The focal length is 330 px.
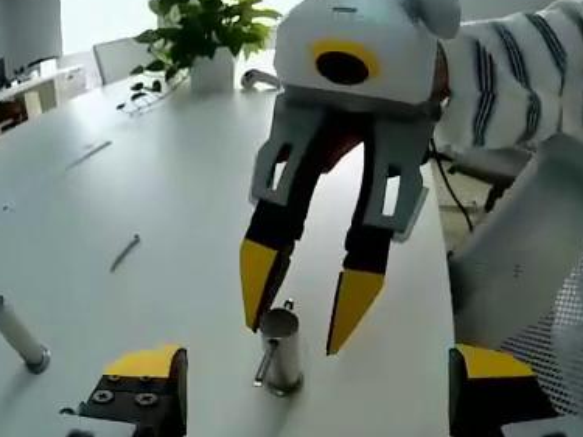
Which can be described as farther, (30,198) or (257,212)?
(30,198)

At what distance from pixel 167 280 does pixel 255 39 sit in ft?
2.571

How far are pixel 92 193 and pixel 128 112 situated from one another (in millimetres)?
430

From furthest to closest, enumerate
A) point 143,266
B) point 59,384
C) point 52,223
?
1. point 52,223
2. point 143,266
3. point 59,384

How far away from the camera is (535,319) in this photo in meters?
0.191

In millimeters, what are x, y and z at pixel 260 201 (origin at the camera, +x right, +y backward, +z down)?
(-17, -175, -9)

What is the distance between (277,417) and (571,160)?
10.66 inches

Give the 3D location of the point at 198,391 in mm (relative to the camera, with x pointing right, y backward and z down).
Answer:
(-61, -185, 110)

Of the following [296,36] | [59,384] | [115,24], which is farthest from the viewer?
[115,24]

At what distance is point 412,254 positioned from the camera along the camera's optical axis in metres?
0.296

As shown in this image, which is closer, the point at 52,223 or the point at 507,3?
the point at 52,223

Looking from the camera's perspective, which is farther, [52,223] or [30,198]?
[30,198]

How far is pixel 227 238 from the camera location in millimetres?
318

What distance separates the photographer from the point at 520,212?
8.72 inches

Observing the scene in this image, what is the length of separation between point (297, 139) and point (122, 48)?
180.9 cm

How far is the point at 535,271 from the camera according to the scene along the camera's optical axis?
0.203 metres

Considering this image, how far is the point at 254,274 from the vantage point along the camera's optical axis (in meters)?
0.172

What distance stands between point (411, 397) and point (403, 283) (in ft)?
0.350

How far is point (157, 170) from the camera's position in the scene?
44.5 cm

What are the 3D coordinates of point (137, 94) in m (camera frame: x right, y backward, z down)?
(-0.373, -0.689, -0.293)

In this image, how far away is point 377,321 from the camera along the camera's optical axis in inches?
9.18

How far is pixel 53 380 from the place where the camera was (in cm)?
17.3

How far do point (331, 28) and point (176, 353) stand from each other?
129mm
